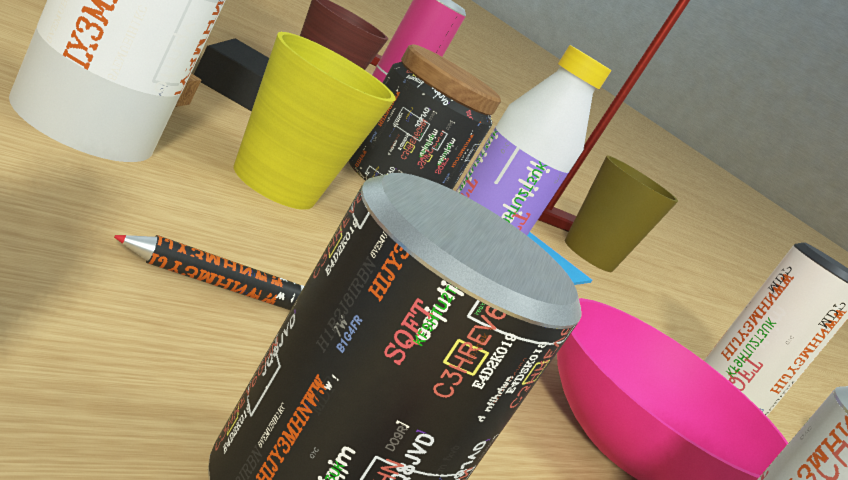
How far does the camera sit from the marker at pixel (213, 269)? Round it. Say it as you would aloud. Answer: Thirty-six centimetres
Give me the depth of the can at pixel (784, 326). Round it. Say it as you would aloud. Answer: Fifty-two centimetres
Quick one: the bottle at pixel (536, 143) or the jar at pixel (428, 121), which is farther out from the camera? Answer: The jar
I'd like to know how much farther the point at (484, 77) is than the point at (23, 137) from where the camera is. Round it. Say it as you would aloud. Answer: One hundred thirty centimetres
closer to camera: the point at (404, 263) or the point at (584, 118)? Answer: The point at (404, 263)
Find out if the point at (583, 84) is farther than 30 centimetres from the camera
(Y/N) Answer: Y
